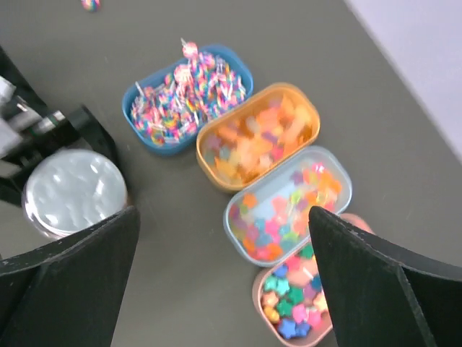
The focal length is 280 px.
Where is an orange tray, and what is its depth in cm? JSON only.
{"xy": [258, 103], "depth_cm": 42.4}
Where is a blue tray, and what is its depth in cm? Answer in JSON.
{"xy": [154, 79], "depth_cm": 39.9}
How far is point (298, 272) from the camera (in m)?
0.39
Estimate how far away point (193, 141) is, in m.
0.41
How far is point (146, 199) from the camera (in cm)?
38.9
